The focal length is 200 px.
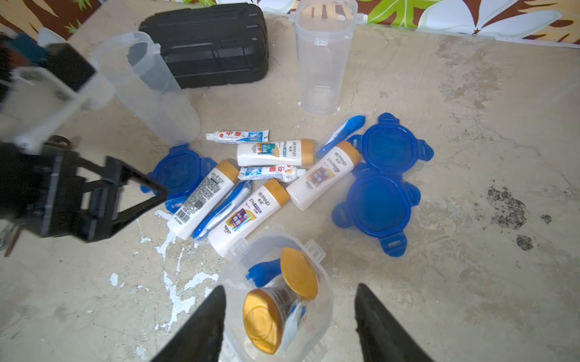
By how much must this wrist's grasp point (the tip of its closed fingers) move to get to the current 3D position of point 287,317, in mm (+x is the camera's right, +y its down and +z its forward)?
(-1, 44, 55)

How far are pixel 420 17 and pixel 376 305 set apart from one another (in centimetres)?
57.4

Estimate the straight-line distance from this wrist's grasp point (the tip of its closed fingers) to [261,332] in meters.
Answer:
0.076

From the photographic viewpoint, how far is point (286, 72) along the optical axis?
408 mm

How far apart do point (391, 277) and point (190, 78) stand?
0.458 meters

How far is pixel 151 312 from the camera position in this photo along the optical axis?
26.7 centimetres

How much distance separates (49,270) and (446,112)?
25.97 inches

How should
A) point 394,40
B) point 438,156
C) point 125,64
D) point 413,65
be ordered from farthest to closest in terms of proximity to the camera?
point 394,40
point 413,65
point 438,156
point 125,64

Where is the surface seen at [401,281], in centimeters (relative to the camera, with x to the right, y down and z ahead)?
(14.2, 11.9, 25.7)

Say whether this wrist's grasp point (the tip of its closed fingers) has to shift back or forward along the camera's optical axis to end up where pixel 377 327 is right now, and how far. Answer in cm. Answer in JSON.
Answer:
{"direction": "back", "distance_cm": 2.3}

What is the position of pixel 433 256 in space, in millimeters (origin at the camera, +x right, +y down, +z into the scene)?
(188, 92, 265)

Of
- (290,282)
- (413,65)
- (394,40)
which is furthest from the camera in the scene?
(394,40)

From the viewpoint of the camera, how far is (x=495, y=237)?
0.267 m

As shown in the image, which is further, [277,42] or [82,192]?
[277,42]

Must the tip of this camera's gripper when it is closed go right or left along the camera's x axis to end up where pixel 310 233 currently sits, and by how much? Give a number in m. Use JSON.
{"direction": "right", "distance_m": 0.030}

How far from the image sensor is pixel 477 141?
321mm

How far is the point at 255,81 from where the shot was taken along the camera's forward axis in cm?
40.6

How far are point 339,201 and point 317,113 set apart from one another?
0.509 ft

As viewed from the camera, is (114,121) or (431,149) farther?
(114,121)

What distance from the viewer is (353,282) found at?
0.261m

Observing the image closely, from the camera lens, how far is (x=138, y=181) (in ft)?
0.649

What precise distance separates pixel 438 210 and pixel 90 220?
39.4 centimetres

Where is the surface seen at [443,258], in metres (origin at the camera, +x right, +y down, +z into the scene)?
(0.200, 0.095, 0.263)

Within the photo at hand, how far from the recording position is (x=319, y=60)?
0.263 m

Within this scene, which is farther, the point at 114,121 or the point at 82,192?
the point at 114,121

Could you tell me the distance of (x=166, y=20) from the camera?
388 millimetres

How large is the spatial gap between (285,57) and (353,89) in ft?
0.523
